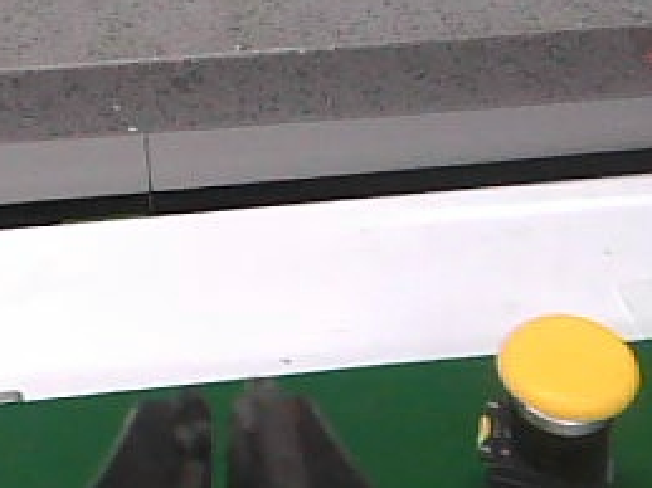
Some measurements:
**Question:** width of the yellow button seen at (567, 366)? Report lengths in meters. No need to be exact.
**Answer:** 0.04 meters

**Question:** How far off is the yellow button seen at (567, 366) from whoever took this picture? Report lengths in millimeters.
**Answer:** 361 millimeters

